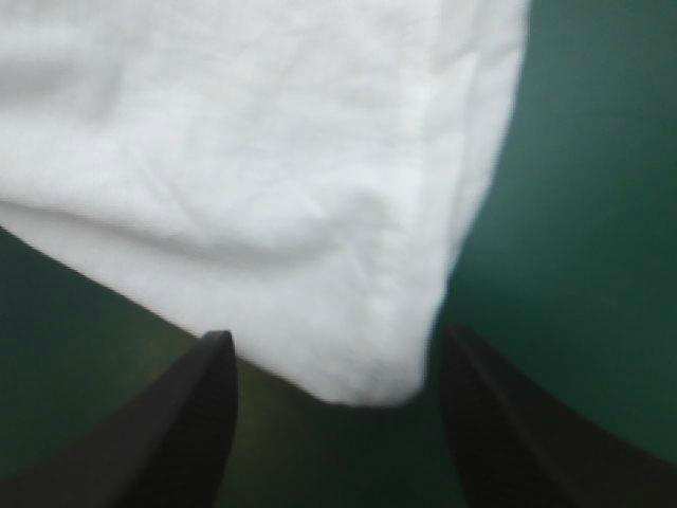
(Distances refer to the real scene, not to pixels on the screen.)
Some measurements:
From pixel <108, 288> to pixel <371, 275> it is 7.0 centimetres.
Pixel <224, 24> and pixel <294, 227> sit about 5.5 centimetres from each other.
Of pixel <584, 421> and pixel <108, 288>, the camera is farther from pixel <108, 288>.
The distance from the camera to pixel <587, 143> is 13.5 centimetres.
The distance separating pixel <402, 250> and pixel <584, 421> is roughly 6.5 centimetres.
